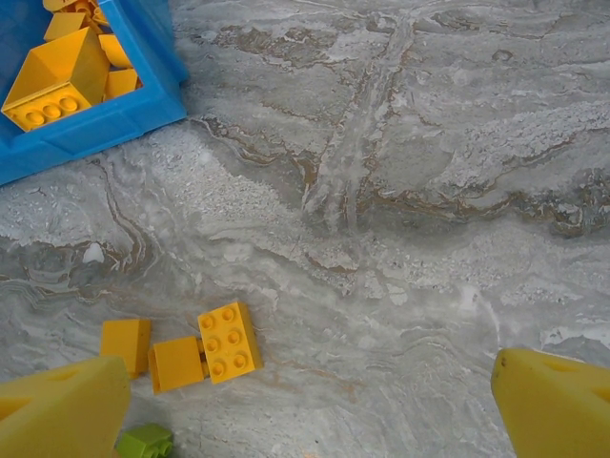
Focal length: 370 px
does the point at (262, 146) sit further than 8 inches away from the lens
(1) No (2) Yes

(2) Yes

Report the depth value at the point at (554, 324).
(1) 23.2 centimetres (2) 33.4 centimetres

(1) 23.2 centimetres

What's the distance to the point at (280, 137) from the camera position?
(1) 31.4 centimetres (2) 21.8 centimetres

(1) 31.4 centimetres

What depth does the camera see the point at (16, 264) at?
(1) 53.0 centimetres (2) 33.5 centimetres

(2) 33.5 centimetres

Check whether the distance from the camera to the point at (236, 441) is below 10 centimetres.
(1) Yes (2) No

(2) No

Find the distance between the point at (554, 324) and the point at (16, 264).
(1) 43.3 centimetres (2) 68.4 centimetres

(1) 43.3 centimetres

